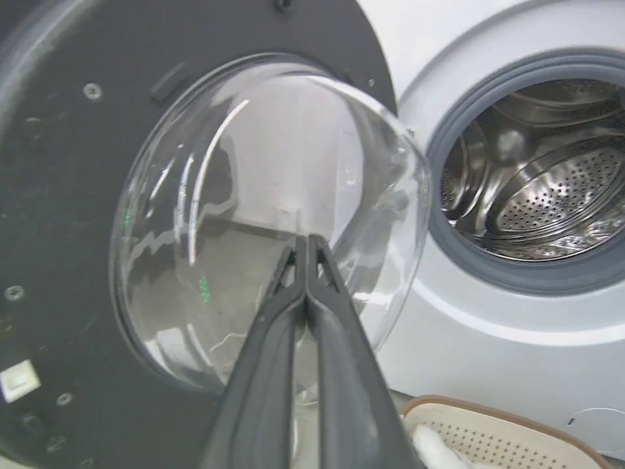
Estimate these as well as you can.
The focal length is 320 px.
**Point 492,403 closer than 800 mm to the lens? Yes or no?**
Yes.

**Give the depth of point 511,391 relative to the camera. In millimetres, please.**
Approximately 548 mm.

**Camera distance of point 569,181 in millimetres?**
Approximately 649 mm.

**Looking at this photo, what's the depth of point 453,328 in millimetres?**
Approximately 541 mm.

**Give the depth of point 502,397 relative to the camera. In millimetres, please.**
Approximately 560 mm.

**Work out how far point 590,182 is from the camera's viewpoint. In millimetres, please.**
Approximately 621 mm.

